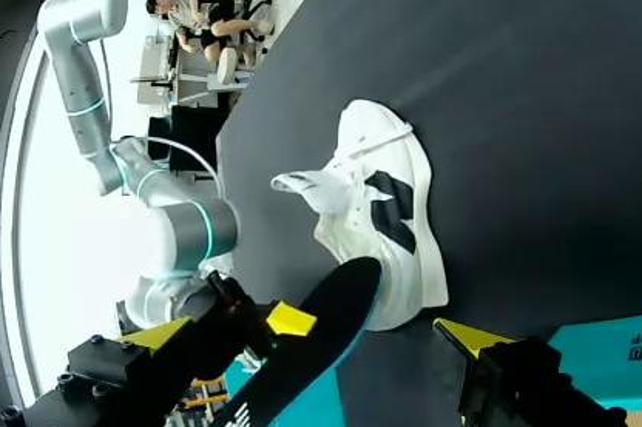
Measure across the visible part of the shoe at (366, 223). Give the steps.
Actual span ≈ 14.6 cm
Opposite edges: (328, 250), (431, 181)
Span in pixels = √((431 - 328)² + (250 - 181)²) = 124 px
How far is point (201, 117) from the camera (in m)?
2.173
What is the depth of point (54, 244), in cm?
244.3
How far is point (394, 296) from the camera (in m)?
0.325
